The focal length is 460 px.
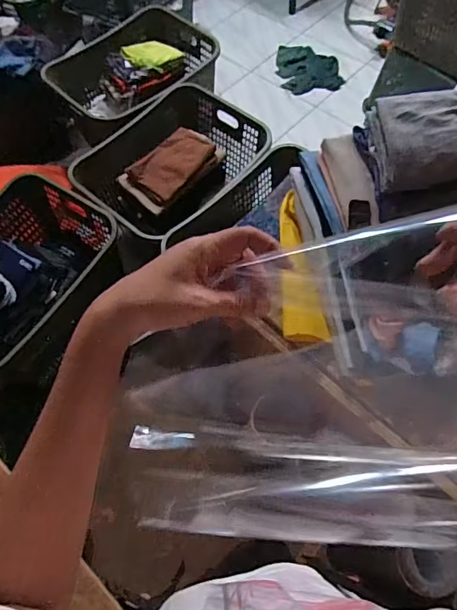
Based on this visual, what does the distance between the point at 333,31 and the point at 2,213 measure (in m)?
1.913

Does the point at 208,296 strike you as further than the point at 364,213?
No

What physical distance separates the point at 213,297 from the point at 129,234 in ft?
3.456

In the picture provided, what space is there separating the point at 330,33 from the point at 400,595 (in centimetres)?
248.6

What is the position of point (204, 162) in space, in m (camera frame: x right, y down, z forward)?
(-0.072, -0.432, 1.397)

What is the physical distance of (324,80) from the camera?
7.075ft

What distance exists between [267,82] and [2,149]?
4.037 feet

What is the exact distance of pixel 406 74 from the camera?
1.905 meters

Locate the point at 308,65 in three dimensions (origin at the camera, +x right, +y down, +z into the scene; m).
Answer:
(0.380, -1.130, 2.170)

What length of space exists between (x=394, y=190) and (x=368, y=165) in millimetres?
72

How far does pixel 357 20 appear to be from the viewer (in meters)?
2.352

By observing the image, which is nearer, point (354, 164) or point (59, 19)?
point (354, 164)

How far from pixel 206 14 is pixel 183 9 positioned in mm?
466

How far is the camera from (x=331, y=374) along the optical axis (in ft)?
2.082

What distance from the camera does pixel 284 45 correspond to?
7.603ft

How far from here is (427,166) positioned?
0.595 m

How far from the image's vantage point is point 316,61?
2171mm

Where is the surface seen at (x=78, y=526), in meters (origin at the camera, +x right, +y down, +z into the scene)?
(-0.108, 0.160, 0.331)

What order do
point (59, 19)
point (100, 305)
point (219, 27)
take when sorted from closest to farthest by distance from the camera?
1. point (100, 305)
2. point (59, 19)
3. point (219, 27)

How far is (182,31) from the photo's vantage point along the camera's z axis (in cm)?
178.2

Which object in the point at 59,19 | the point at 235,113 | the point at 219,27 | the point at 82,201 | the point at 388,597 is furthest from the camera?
the point at 219,27

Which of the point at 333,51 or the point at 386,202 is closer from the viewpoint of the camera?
the point at 386,202

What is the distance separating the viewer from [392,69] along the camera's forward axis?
1.948 m
